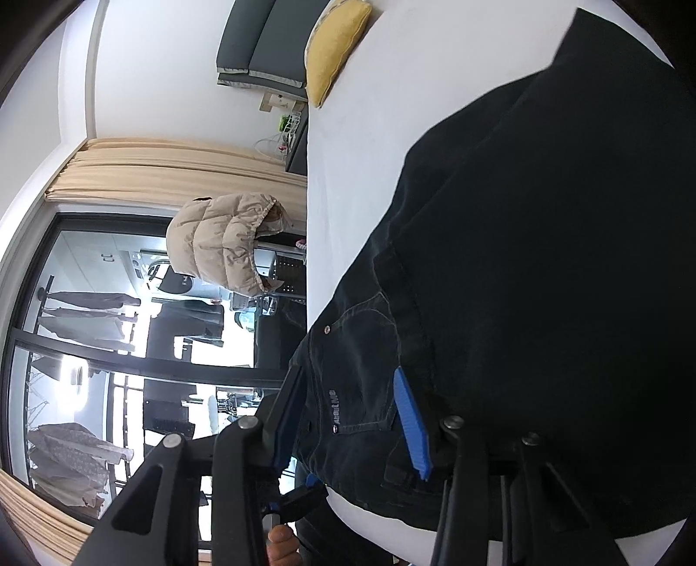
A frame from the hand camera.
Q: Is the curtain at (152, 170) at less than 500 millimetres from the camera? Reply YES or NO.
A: NO
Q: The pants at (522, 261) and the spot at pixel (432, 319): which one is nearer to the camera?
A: pants at (522, 261)
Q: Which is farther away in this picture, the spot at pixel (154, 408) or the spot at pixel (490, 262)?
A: spot at pixel (154, 408)
